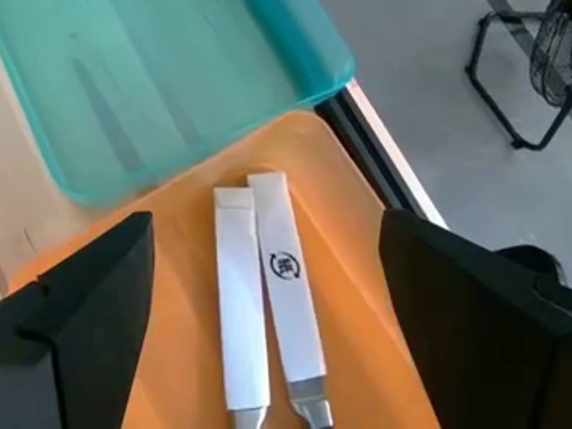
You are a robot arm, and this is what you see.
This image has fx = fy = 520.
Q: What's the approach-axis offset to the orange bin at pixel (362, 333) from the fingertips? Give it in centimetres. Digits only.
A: 16.7
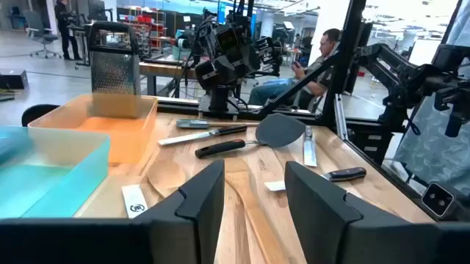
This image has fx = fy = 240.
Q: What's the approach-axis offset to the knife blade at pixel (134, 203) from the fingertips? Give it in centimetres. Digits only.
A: 17.8
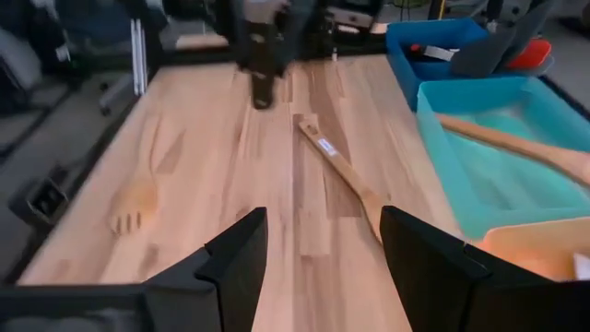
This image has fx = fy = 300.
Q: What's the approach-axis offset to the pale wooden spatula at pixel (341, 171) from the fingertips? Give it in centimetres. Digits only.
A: 30.1
